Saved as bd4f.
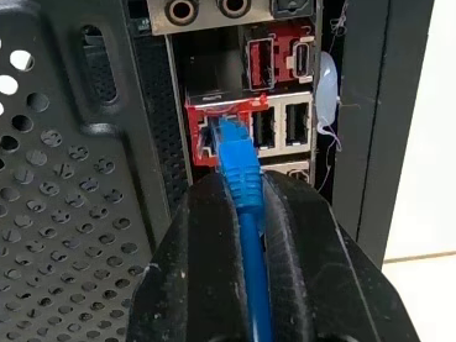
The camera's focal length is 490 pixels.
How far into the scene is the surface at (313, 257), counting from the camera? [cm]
7.0
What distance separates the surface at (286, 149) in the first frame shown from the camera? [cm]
13.2
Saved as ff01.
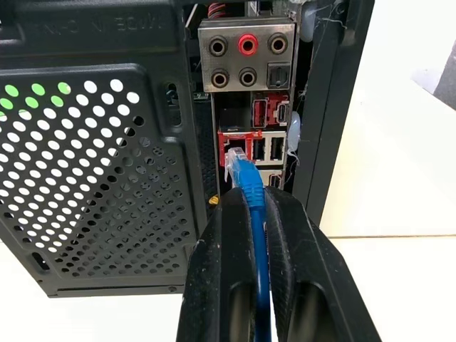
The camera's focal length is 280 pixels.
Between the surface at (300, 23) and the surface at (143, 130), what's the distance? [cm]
7.8
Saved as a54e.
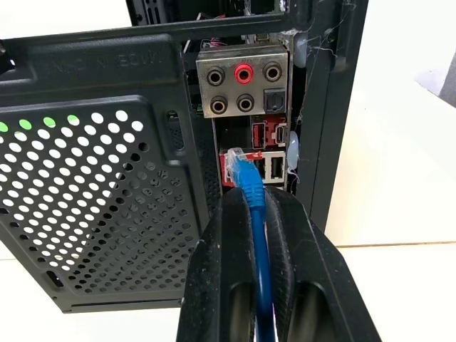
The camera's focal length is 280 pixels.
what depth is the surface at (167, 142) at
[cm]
12.9
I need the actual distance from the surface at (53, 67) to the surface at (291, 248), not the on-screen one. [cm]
10.8
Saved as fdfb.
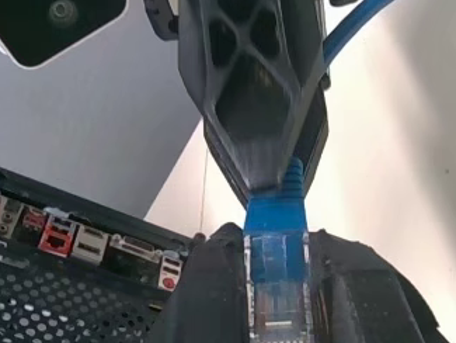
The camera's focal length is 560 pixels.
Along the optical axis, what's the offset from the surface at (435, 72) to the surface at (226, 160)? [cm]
-14.7
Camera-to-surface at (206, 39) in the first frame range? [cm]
11.5
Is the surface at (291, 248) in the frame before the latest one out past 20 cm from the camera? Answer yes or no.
no
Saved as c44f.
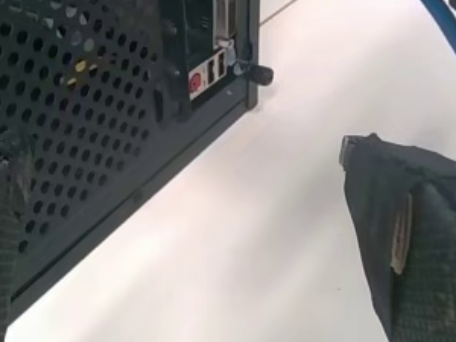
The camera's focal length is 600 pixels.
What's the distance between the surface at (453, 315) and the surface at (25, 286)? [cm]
17.5
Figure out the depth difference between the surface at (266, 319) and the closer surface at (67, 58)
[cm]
3.0
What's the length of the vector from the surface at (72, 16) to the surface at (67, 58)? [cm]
1.5
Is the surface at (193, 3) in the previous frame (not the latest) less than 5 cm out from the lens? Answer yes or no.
no
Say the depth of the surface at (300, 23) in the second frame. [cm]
10.6
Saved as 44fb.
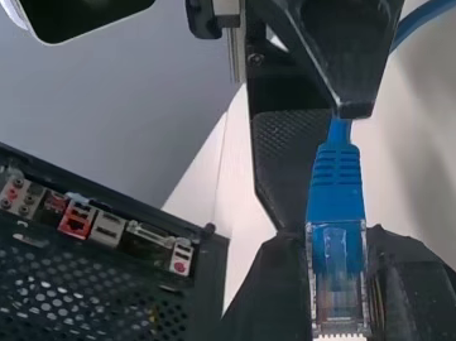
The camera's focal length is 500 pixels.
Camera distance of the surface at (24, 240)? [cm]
34.0
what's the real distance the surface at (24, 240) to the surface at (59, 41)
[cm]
22.9
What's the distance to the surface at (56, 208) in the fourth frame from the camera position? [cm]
38.4
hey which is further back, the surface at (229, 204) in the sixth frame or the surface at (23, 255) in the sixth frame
surface at (229, 204) in the sixth frame
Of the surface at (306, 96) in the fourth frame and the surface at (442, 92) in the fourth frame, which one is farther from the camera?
surface at (442, 92) in the fourth frame
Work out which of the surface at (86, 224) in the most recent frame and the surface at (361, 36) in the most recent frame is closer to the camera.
surface at (361, 36) in the most recent frame
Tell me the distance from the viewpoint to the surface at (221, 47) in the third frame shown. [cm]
11.4
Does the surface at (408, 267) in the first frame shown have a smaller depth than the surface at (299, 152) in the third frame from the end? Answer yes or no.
no
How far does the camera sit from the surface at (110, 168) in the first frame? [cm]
12.6
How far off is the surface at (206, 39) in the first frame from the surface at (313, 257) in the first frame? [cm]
6.5
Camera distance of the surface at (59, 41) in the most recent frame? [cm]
14.3
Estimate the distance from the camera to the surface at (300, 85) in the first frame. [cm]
12.3
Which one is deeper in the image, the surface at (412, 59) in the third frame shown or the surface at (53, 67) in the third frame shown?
surface at (412, 59) in the third frame shown
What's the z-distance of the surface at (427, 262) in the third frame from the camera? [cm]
21.7
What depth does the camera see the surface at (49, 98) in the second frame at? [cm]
11.4
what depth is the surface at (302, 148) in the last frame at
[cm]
14.0
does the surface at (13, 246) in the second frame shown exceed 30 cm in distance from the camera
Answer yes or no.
no
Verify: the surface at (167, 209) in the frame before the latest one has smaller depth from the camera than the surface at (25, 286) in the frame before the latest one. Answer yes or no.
no
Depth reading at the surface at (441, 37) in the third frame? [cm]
55.6
